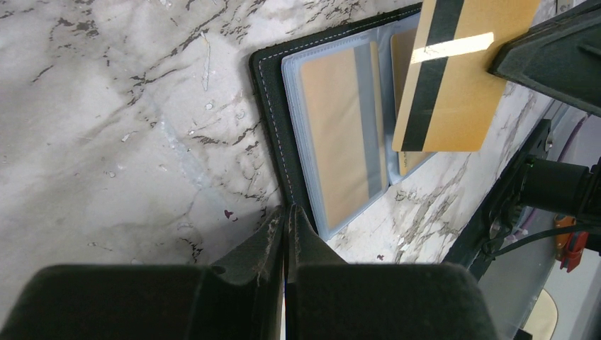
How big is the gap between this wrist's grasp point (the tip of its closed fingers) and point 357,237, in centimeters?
7.1

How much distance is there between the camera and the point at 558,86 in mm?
148

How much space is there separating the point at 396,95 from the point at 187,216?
0.129 m

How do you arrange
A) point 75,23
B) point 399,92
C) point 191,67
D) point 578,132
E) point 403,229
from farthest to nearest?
point 578,132 > point 403,229 > point 399,92 > point 191,67 > point 75,23

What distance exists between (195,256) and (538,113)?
1.541 feet

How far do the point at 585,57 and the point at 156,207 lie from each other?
199 mm

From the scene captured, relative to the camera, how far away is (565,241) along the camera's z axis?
2.274 feet

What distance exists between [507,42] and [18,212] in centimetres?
20.0

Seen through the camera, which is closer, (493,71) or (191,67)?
(191,67)

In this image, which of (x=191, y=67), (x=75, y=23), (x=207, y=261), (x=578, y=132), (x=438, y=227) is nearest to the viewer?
(x=75, y=23)

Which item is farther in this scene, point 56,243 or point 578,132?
point 578,132

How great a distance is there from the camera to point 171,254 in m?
0.121

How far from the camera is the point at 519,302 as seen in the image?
0.614 meters

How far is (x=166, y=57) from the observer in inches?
4.07

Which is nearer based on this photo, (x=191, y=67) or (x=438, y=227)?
(x=191, y=67)

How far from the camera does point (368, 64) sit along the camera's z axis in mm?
156

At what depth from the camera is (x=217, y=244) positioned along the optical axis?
0.438 ft

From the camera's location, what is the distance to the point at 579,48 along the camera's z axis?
0.459ft

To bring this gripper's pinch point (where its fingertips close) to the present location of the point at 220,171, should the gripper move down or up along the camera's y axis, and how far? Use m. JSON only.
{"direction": "up", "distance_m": 0.020}

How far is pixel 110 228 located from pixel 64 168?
25mm

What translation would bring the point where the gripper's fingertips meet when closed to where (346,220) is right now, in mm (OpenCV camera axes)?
(32, 8, 25)

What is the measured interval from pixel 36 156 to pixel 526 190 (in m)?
0.455

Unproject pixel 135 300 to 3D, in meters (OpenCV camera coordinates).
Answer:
(-0.017, 0.013, 0.031)

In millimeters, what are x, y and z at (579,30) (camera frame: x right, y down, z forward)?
(123, -64, 136)

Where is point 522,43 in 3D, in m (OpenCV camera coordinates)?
(0.100, -0.059, 0.138)

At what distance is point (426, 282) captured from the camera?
0.108ft

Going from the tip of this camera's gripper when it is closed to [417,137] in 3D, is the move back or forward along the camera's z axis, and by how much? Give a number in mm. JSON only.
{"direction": "forward", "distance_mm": 22}
